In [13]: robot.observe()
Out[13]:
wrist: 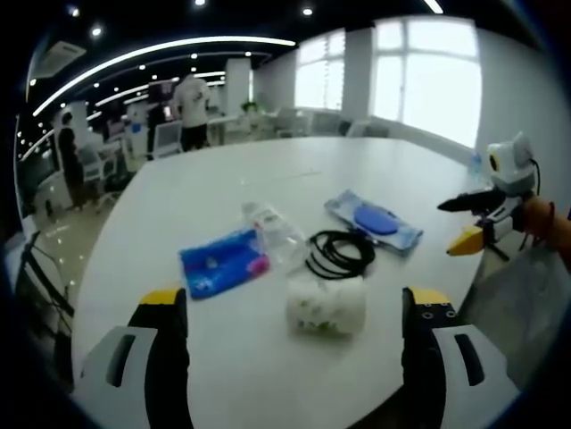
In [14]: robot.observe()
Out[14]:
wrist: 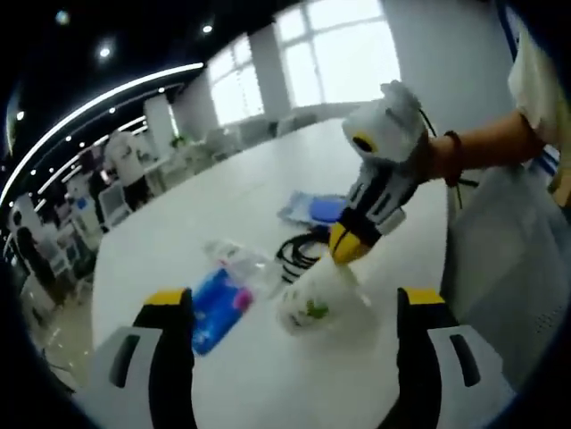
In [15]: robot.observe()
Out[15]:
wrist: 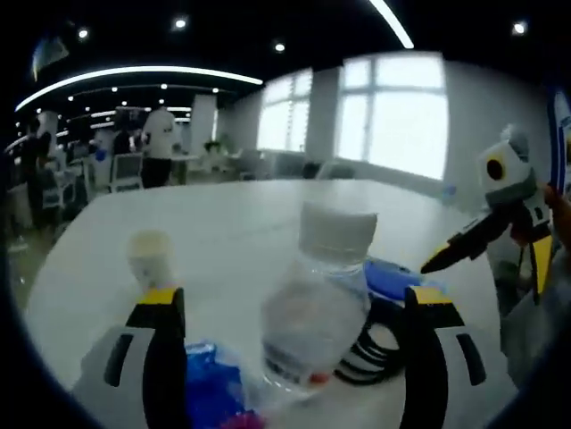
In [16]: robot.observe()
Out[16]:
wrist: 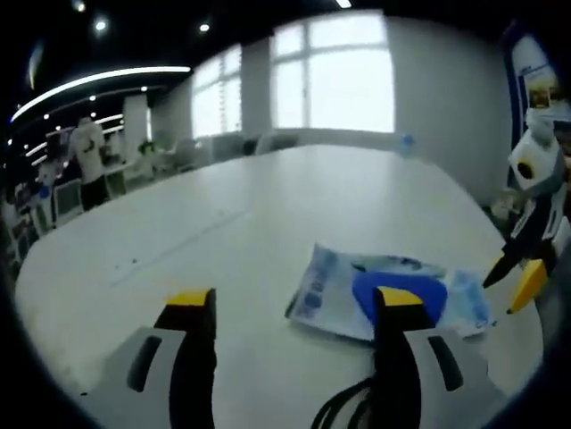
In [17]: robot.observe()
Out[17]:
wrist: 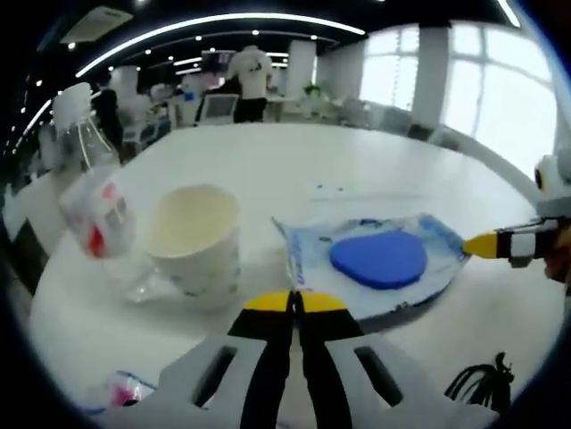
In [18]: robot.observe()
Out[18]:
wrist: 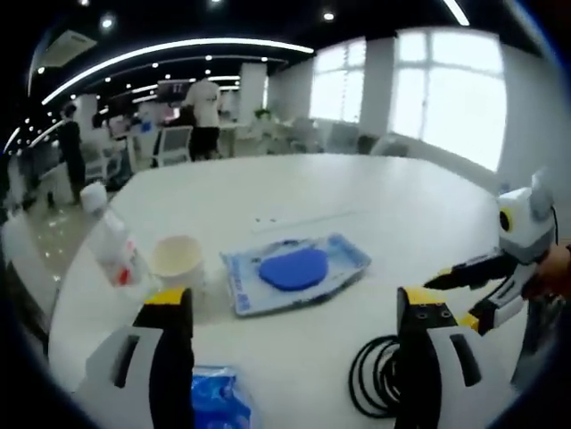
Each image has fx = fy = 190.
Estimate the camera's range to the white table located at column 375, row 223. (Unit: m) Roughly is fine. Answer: 0.43 m
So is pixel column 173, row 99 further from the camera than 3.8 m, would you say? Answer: No
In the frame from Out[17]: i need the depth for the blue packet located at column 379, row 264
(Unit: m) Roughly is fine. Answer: 0.15 m
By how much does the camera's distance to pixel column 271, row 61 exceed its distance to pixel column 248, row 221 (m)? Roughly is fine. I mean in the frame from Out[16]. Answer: 1.85 m
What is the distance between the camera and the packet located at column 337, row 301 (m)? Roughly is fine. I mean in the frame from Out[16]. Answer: 0.16 m
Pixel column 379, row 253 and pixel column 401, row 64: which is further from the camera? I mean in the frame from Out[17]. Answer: Pixel column 401, row 64
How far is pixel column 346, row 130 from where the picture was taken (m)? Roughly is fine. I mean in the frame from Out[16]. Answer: 2.08 m
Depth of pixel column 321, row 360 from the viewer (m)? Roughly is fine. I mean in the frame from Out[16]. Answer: 0.11 m
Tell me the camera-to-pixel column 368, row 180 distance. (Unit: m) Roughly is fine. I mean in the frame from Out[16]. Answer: 0.58 m
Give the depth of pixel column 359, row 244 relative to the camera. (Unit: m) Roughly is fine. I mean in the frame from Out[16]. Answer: 0.26 m
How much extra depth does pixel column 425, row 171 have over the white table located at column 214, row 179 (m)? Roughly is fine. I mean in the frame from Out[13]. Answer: 0.21 m
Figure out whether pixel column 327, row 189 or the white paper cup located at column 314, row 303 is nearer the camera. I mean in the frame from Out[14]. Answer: The white paper cup located at column 314, row 303
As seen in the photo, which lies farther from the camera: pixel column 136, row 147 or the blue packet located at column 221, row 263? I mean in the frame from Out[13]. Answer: Pixel column 136, row 147
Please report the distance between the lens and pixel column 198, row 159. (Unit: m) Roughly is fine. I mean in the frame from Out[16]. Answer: 2.29 m
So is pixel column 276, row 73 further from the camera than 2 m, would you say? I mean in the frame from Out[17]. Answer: Yes
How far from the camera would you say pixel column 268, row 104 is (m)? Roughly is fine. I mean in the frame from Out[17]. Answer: 2.46 m
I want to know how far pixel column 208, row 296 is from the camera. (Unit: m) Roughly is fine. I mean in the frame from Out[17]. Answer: 0.11 m
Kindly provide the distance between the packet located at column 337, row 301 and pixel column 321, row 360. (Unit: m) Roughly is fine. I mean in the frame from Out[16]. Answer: 0.06 m
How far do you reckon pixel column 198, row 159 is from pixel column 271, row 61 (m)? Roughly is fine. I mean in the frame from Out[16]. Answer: 1.82 m
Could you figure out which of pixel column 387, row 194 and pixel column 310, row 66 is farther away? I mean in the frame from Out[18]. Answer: Pixel column 310, row 66
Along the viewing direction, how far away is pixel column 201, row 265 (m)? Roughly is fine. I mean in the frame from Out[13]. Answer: 0.25 m
